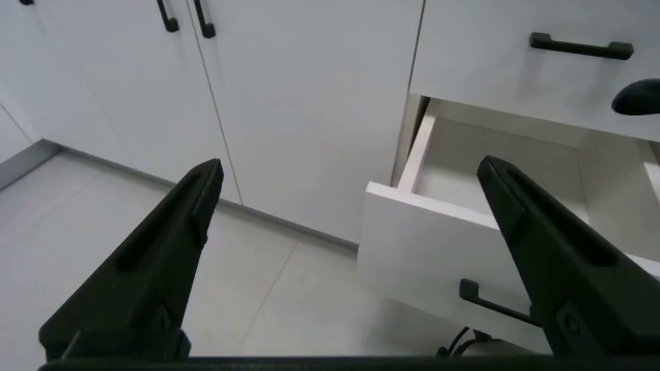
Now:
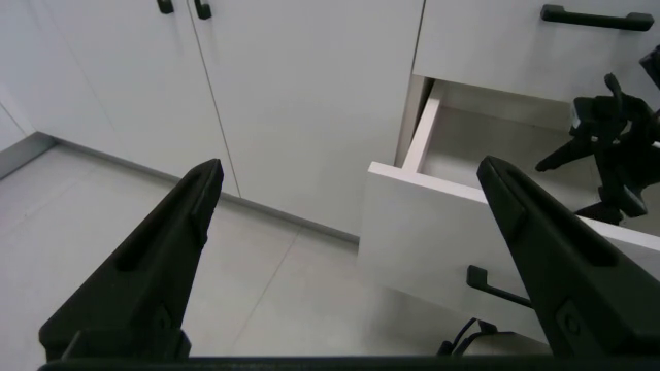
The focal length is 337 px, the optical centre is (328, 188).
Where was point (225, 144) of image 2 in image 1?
[227, 151]
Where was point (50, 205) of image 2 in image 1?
[55, 211]
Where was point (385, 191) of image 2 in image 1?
[382, 210]
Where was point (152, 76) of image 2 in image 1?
[157, 89]
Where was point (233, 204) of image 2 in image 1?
[234, 210]
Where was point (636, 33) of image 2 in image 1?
[618, 61]
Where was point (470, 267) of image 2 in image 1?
[463, 280]
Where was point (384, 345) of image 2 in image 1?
[381, 350]
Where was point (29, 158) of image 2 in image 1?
[34, 164]
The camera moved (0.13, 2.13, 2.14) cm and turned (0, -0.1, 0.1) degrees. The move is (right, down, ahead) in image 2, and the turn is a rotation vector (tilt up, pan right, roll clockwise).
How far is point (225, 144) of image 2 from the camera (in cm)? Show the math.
In image 1: (227, 151)
Lens distortion: small
With the camera's turn undone = (227, 151) rotated by (0, 0.1, -0.1) degrees = (228, 151)
Parallax in y = 151 - 144 = 7 px, too small to triangulate
Estimated depth ≈ 74.2 cm
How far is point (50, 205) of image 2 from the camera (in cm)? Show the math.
In image 1: (55, 211)
Lens distortion: small
With the camera's turn undone = (55, 211) rotated by (0, 0.1, -0.1) degrees = (56, 211)
Parallax in x = 56 - 50 = 6 px, too small to triangulate
Estimated depth ≈ 95.7 cm
